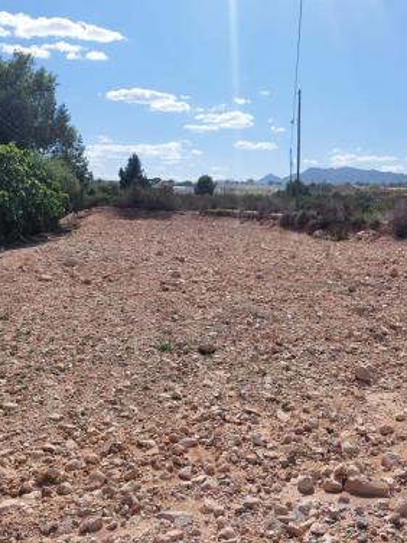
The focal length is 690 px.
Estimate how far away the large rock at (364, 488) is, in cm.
471.9
